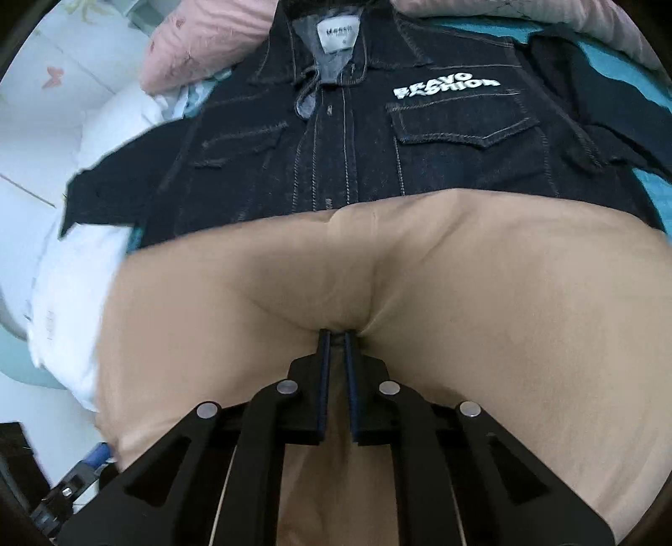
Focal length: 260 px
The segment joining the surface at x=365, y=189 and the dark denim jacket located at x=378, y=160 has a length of 2.7 centimetres.
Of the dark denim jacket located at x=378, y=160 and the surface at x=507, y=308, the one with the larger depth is the dark denim jacket located at x=378, y=160.
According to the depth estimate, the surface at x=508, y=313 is 8.0 centimetres from the camera.
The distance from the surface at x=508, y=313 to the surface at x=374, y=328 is 5.6 centimetres.
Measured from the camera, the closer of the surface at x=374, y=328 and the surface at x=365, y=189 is the surface at x=374, y=328.
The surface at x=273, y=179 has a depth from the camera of 20.3 centimetres.
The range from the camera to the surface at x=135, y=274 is 13.1 centimetres.
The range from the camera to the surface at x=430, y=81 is 17.8 centimetres.
